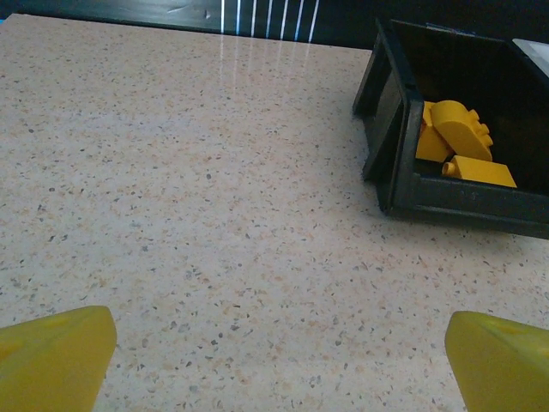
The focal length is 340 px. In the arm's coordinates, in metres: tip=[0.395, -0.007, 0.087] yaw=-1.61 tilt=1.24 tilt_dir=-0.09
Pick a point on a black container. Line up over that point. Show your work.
Black container: pixel (455, 196)
Where the gripper would land: (253, 400)
Error right in the image ≈ 0.111 m
Error up in the image ≈ 0.102 m
Image right, in the arm's axes = (cos(yaw), sin(yaw)) = (cos(-1.61), sin(-1.61)) = (-0.039, -0.999)
Image up, in the arm's axes = (-sin(yaw), cos(yaw)) = (0.999, -0.039)
Move = error right · image right + error up · image up = 0.111 · (-0.039, -0.999) + 0.102 · (0.999, -0.039) = (0.098, -0.115) m
Target = tip + move = (0.395, -0.007) + (0.098, -0.115) = (0.493, -0.122) m
Length of the move = √(0.098² + (-0.115)²) = 0.151 m
Lined up to begin with (within 0.02 m)? 0.151 ≥ 0.02, so no
